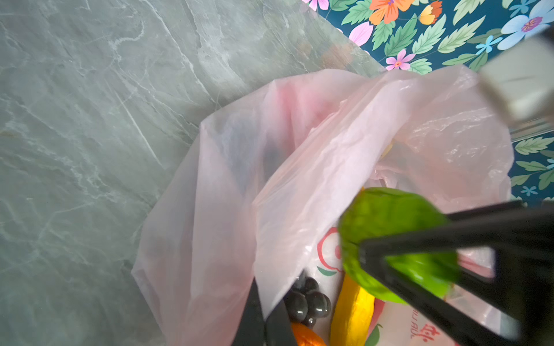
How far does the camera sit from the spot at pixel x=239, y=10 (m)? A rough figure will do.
0.25 meters
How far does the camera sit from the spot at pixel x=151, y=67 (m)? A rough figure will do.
0.17 meters
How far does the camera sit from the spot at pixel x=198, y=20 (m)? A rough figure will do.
0.21 meters
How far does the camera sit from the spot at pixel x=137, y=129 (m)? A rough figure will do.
0.15 meters
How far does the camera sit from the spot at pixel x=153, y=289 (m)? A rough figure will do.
0.13 meters
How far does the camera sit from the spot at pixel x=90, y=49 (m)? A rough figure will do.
0.15 meters
